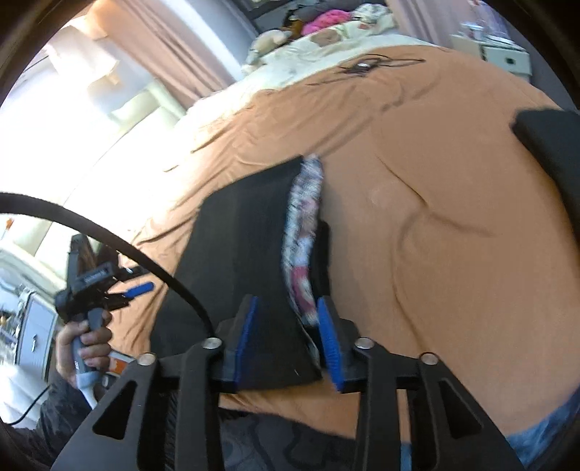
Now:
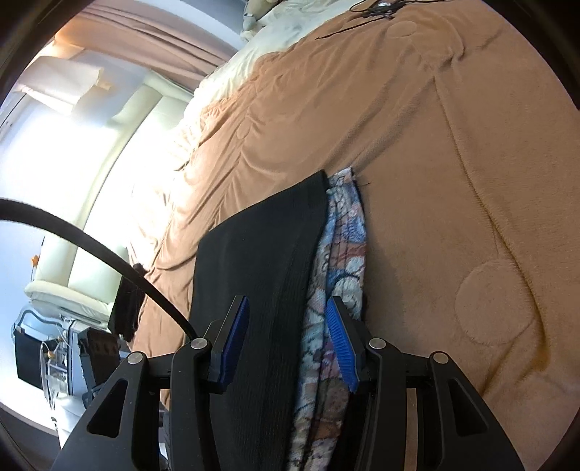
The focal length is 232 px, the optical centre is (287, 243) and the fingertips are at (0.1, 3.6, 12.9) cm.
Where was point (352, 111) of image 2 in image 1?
[321, 132]
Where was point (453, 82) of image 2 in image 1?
[384, 119]
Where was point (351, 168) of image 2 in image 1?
[317, 155]
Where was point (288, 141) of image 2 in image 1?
[275, 147]
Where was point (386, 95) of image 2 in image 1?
[343, 126]
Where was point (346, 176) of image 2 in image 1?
[314, 159]
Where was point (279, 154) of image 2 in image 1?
[268, 156]
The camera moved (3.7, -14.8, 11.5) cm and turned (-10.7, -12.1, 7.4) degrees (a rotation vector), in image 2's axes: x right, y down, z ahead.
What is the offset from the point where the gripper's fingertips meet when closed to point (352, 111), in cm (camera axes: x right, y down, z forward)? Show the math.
In image 1: (321, 132)
Lens distortion: significant, but it mostly cancels in the depth
Without the rotation = (321, 132) rotated by (10.7, 12.1, -7.4) degrees = (360, 57)
Disparity in y = 57 - 111 = -54 px
Pixels from centre = 57 - 243 = -186 px
Depth = (focal length * move down - pixels from centre * move ahead) / disparity = (232 * (-14.8) - (-186) * 11.5) / (-54) = (-3433.6 - (-2139)) / (-54) = -1294.6 / (-54) = 24.0 cm
Right of the camera ~ 7.9 cm
Down from the camera ~ -16.2 cm
From the fingertips = (right, down, depth) - fingertips = (7.9, -16.2, 24.0) - (0.1, 3.6, 12.9) = (7.8, -19.8, 11.1) cm
Between the fingers? no
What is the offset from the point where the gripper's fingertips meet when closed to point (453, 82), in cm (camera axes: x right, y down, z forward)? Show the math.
In image 1: (384, 119)
Lens distortion: too large to triangulate
Estimated depth ~ 14.4 cm
Right of the camera ~ 17.0 cm
Down from the camera ~ -16.6 cm
From the fingertips = (right, down, depth) - fingertips = (17.0, -16.6, 14.4) - (0.1, 3.6, 12.9) = (16.9, -20.2, 1.5) cm
Between the fingers? no
